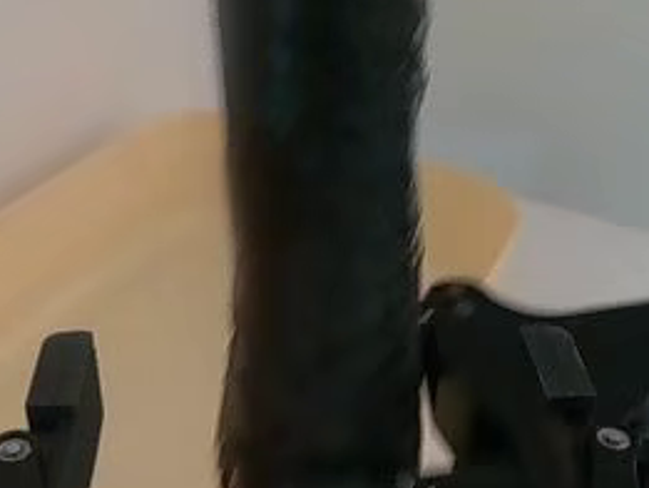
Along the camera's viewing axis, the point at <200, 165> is 29 inches out.
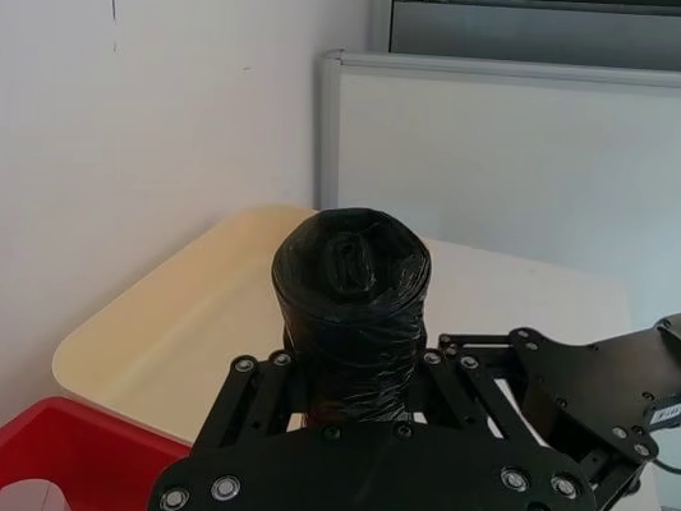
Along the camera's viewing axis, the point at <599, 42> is 40 inches out.
